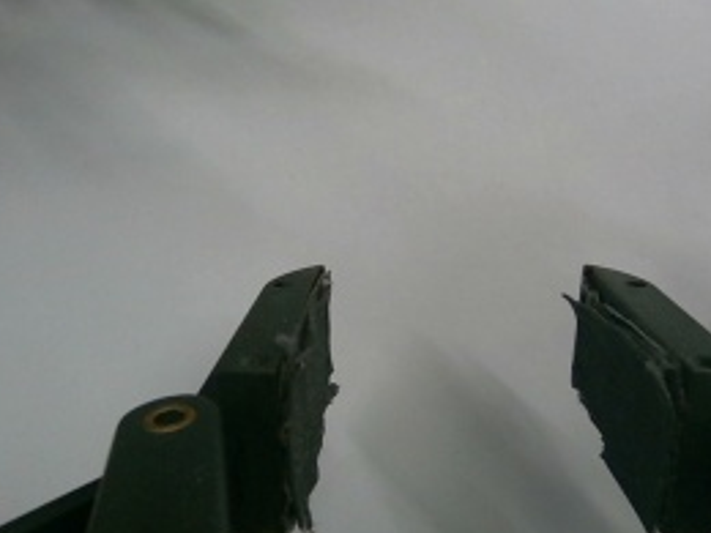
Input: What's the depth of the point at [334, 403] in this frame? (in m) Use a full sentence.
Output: The point at [334, 403] lies at roughly 0.126 m from the camera.
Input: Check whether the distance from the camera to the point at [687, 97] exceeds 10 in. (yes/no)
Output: No
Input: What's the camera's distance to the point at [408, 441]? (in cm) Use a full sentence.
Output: The depth of the point at [408, 441] is 12.0 cm.
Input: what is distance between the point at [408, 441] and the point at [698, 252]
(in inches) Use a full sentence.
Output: The distance of the point at [408, 441] from the point at [698, 252] is about 3.6 in.
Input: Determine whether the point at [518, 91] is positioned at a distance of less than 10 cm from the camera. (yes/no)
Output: No
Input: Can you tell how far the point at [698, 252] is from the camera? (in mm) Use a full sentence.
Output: The depth of the point at [698, 252] is 148 mm.
